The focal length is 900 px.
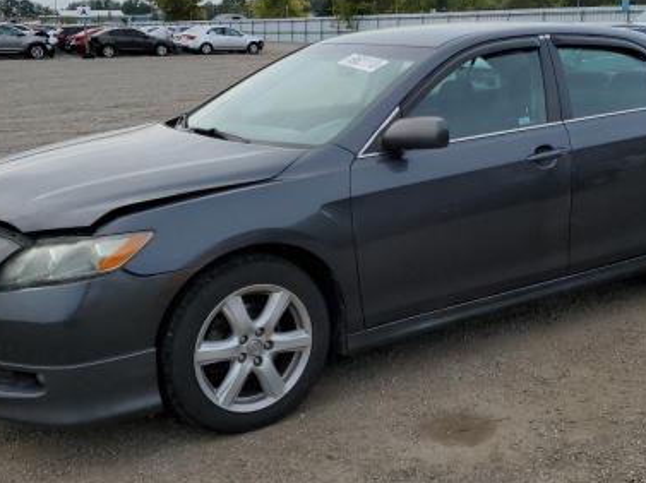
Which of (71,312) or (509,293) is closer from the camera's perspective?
(71,312)

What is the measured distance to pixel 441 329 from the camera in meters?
4.52

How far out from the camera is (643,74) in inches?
191

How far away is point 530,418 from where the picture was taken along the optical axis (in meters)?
3.70

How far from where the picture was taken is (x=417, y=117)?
389 centimetres

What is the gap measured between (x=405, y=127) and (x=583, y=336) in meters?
1.58

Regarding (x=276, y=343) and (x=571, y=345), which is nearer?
(x=276, y=343)

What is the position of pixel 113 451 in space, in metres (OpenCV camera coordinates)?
(-0.81, 0.81, 3.58)

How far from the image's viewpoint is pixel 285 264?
11.8ft

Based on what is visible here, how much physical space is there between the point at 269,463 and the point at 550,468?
1.04 metres

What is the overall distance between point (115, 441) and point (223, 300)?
2.42 feet

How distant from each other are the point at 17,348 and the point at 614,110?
3123mm

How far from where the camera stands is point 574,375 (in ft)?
13.4

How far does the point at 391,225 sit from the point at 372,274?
0.23m

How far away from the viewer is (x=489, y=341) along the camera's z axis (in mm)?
4534

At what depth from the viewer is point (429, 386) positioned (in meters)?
4.05

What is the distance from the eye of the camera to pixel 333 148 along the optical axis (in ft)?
12.6

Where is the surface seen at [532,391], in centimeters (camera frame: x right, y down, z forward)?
(92, 66, 395)

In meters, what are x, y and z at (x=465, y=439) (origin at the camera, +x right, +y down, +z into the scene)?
(0.56, 0.78, 3.56)

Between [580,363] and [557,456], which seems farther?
[580,363]

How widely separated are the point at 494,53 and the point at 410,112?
0.66 meters
